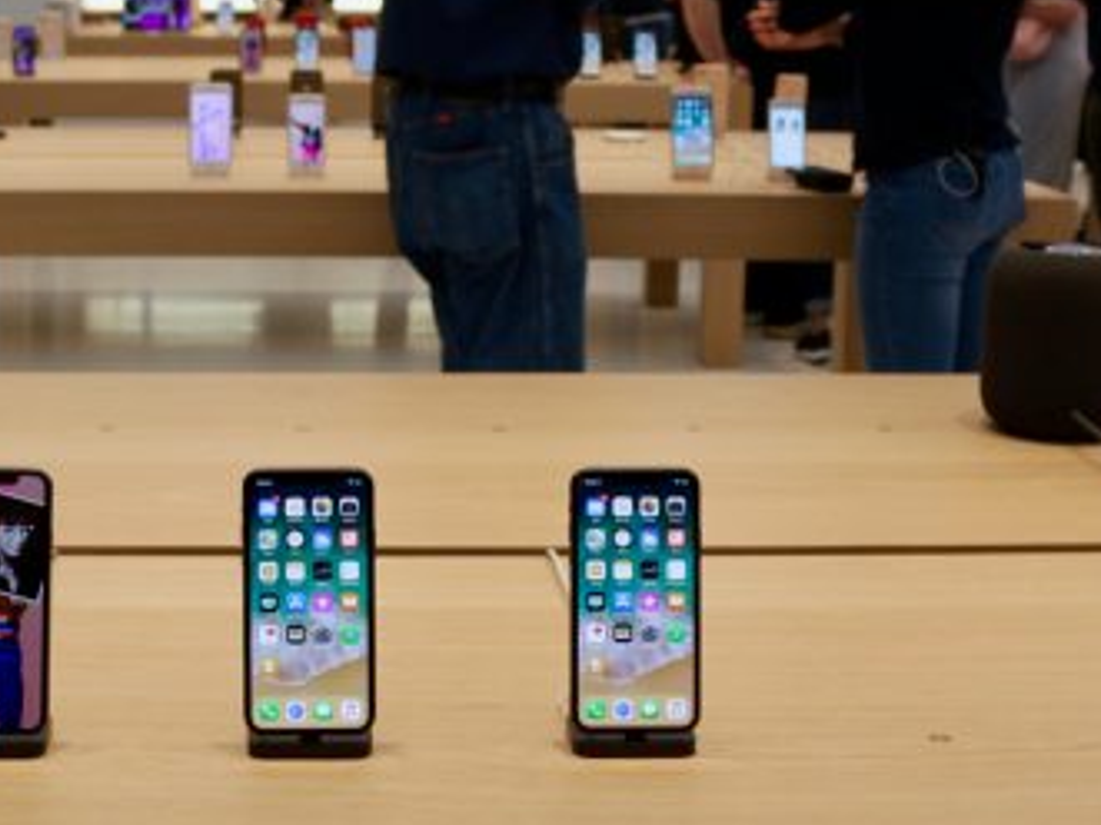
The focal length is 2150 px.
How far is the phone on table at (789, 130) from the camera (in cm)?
407.8
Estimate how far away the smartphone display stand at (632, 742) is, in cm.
133.3
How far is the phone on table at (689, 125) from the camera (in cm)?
398.6
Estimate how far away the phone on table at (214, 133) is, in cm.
412.5
